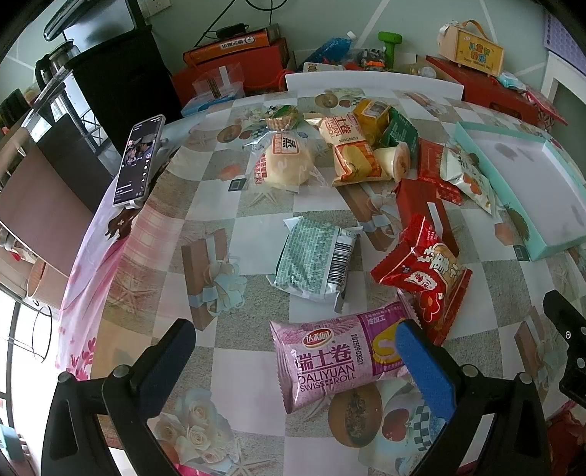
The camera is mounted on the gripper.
Input: How far is the surface at (x=342, y=174) from me, looking through this camera? (Unit: cm) Reply in plain English.
Output: About 23.0 centimetres.
Input: The surface at (x=393, y=114) closer than the surface at (x=322, y=111)?
Output: Yes
Input: Need depth of the surface at (x=232, y=248) from the camera. (Unit: cm) Reply in plain English.
Output: 22.4 centimetres, roughly.
Input: Guess how far the surface at (x=181, y=247) is from the lens. (Unit: cm) Reply in plain English.
Output: Its depth is about 22.8 centimetres.
Input: Work out how far the surface at (x=466, y=329) is from the surface at (x=256, y=323). (Unit: cm) Reply in plain English.
Output: Looks like 17.6 centimetres.
